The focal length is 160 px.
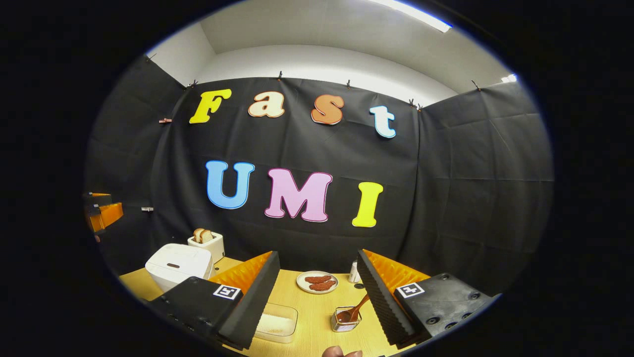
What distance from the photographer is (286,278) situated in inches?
25.47

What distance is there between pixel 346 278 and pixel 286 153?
33.72 inches

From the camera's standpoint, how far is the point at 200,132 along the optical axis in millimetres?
822

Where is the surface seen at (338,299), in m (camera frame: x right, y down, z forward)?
(0.085, 0.565, 0.491)

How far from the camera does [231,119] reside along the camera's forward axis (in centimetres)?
87.1

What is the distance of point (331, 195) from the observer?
899 millimetres

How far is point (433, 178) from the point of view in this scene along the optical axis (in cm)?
83.9

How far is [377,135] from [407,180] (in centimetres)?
40.2

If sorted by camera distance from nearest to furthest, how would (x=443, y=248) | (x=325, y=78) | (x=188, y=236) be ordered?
1. (x=443, y=248)
2. (x=188, y=236)
3. (x=325, y=78)

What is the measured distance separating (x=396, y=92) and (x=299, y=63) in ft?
2.945

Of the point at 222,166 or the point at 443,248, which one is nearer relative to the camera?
the point at 443,248

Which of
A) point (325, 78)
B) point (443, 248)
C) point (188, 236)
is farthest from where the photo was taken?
point (325, 78)

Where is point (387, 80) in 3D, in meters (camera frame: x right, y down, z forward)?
(0.639, -1.061, 1.082)

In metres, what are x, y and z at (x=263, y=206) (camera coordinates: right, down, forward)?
(-0.313, 0.163, 0.866)

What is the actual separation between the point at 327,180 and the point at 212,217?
0.779m

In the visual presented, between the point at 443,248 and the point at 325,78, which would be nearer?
the point at 443,248

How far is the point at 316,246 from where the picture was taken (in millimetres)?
869

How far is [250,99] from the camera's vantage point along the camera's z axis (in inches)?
35.33

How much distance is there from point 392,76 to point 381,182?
4.061 feet

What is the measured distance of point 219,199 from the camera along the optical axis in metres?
0.839

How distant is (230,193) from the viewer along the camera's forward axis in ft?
2.799

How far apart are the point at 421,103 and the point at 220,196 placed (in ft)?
5.977
